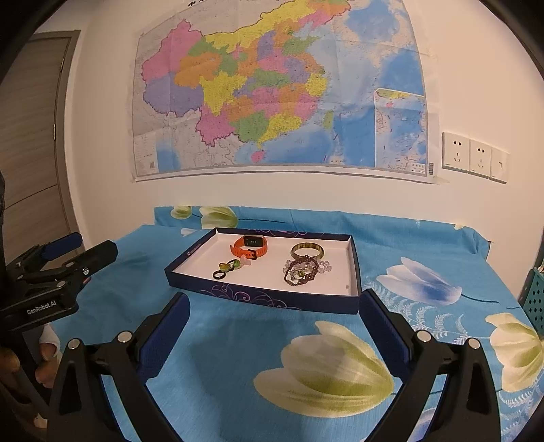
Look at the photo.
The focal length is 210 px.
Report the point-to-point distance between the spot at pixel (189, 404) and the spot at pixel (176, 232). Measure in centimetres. approx. 45.4 centimeters
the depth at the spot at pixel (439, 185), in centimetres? approx. 37.2 centimeters
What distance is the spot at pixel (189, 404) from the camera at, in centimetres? approx. 13.9 centimeters
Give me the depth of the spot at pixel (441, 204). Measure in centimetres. approx. 38.6 centimeters
